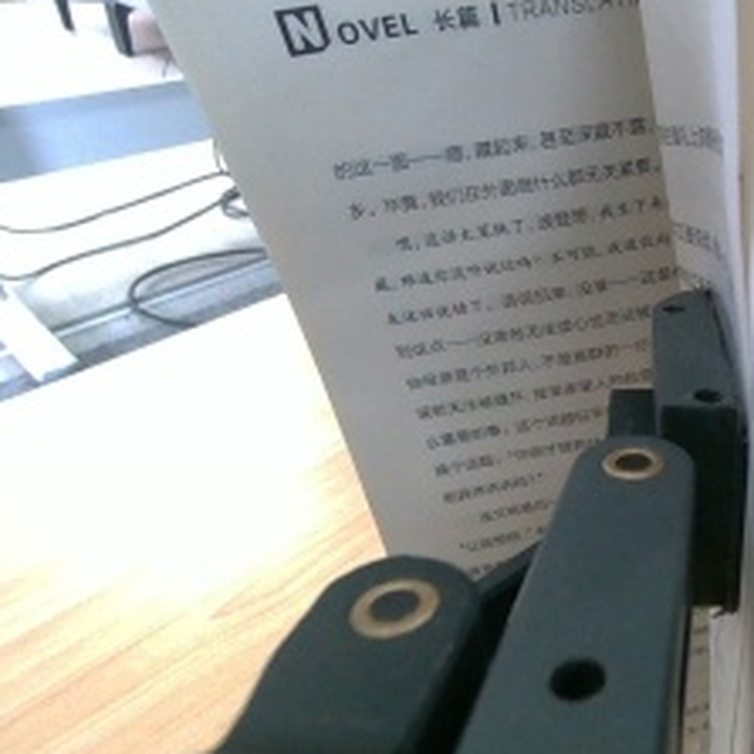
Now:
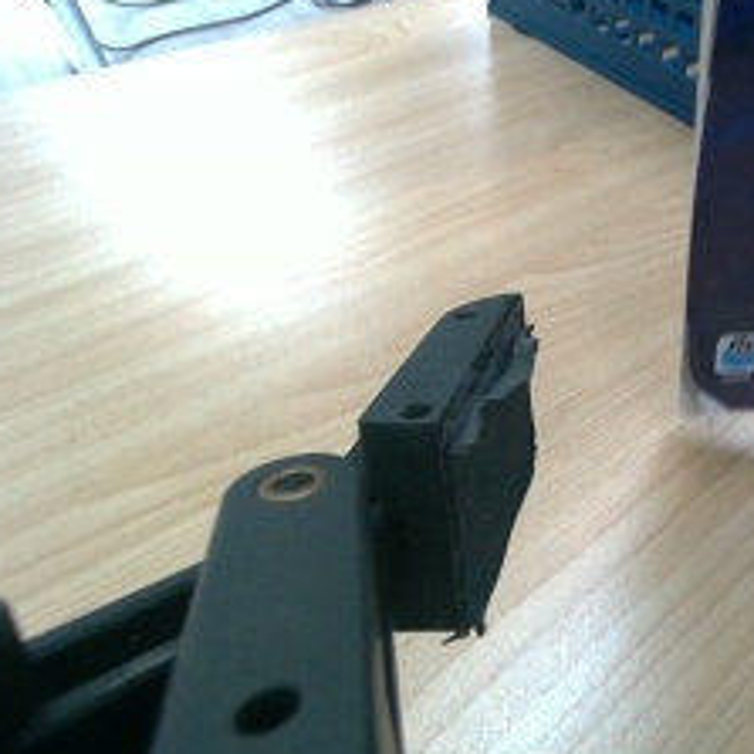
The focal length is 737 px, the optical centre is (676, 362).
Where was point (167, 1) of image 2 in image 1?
[67, 226]
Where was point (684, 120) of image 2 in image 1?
hidden
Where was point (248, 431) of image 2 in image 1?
out of view
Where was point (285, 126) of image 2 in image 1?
[206, 440]
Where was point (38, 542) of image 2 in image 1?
out of view
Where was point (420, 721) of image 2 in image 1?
out of view
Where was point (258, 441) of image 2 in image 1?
out of view
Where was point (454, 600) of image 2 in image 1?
on the gripper
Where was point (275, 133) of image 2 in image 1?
[196, 449]
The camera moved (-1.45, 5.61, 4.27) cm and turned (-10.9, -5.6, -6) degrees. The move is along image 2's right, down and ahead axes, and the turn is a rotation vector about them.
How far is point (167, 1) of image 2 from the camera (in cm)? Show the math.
In image 1: (67, 226)
Lens distortion: too large to triangulate
Depth by eye ≈ 183.7 cm
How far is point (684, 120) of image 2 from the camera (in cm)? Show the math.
In image 1: hidden, so can't triangulate
Depth by eye ≈ 37.6 cm
